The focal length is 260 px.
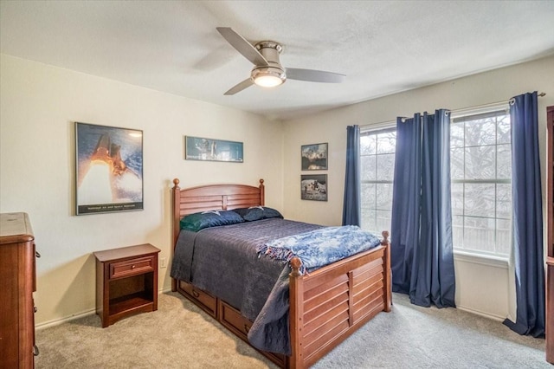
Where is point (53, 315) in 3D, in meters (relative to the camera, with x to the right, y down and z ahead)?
(-2.26, 1.33, 2.63)

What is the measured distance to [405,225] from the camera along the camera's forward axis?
3.29 metres

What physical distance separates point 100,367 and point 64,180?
183 centimetres

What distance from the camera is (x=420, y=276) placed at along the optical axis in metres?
3.06

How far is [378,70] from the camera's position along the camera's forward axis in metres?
2.75

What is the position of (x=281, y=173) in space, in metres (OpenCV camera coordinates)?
(0.09, -0.21, 4.99)

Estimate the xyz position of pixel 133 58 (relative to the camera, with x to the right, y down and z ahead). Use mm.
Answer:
(-1357, -1193, 2465)

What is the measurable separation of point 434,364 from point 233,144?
354cm

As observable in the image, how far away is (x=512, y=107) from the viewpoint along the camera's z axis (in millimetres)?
2580

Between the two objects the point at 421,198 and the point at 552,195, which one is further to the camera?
the point at 421,198

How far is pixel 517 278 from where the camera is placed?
2.50 m

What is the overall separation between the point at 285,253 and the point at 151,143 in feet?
7.72

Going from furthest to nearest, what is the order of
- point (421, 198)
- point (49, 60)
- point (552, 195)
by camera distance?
point (421, 198)
point (49, 60)
point (552, 195)

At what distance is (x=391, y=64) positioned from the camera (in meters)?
2.61

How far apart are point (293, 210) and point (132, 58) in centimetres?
334

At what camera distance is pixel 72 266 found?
108 inches

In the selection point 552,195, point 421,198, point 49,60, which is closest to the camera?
point 552,195

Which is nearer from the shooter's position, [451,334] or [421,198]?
[451,334]

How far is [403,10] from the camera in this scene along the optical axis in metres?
1.78

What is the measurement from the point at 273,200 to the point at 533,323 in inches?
141

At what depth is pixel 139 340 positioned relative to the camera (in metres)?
2.34

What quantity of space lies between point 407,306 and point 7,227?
3556 mm

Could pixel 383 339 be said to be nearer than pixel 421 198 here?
Yes
